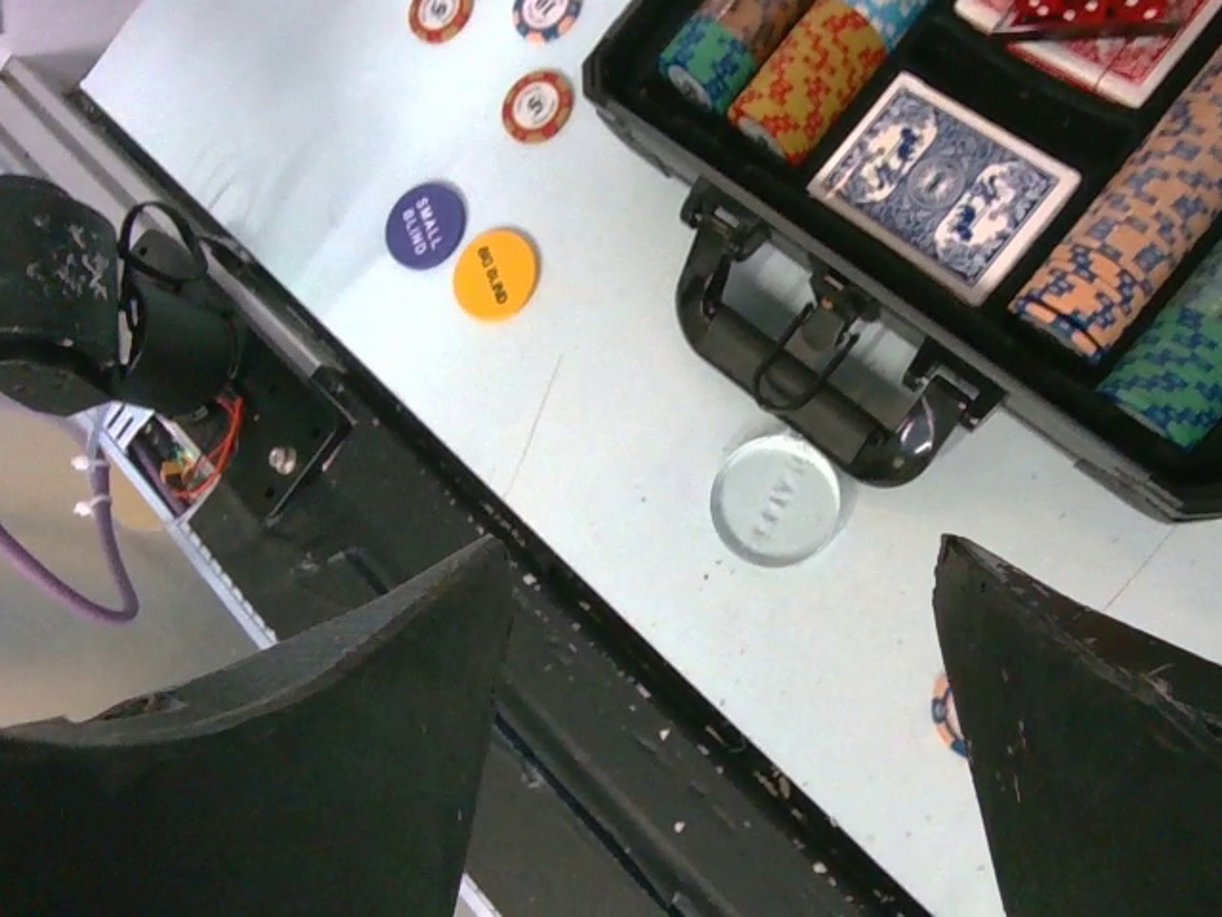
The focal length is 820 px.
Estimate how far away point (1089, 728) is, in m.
0.086
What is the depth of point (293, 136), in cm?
47.7
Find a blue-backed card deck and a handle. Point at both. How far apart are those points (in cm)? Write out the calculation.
Blue-backed card deck: at (946, 186), depth ≈ 33.6 cm
Handle: at (883, 453), depth ≈ 33.0 cm
Gap across the image ≈ 11.3 cm
Depth gap = 33.6 − 33.0 = 0.6 cm
Total distance = √(gap across the image² + depth gap²) = √(11.3² + 0.6²) = 11.3 cm
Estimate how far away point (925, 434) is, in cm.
31.8
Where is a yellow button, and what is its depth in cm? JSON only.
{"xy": [495, 272], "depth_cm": 42.0}
